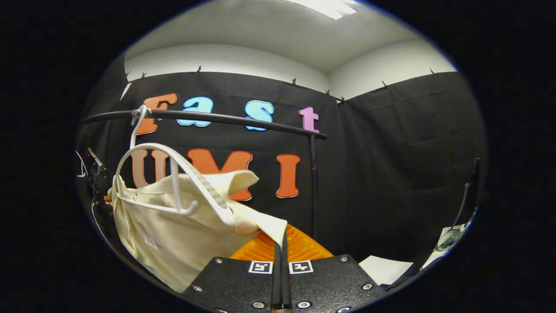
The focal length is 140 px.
Input: Find the distance between the surface at (378, 191) and the camera.
Output: Around 34.1 in.
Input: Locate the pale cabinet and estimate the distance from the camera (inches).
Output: I can't spot any pale cabinet.
